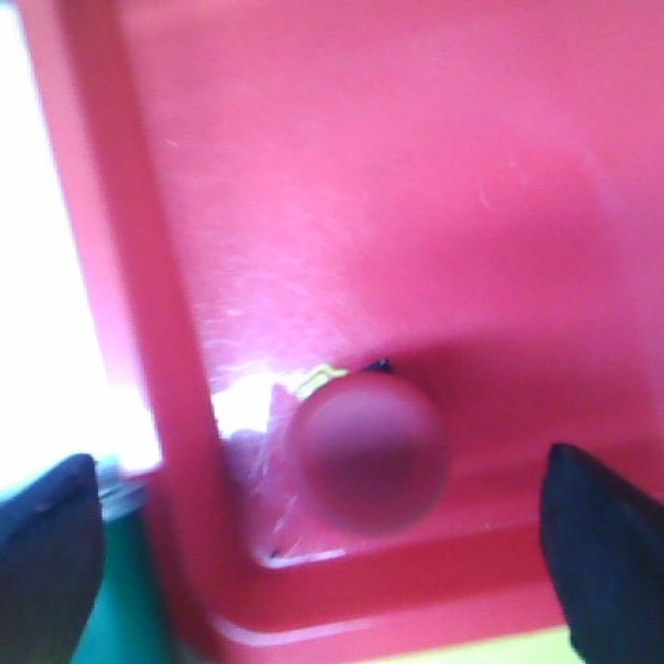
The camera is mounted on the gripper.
**Question:** Any idea how far the red tray at [435, 180] is from the red button at [370, 454] (mm)?
**Answer:** about 109 mm

**Question:** Depth estimate for the red tray, please. (in mm)
**Answer:** about 228 mm

**Question:** How wide is the red button, for grasping purposes (mm)?
**Answer:** about 38 mm

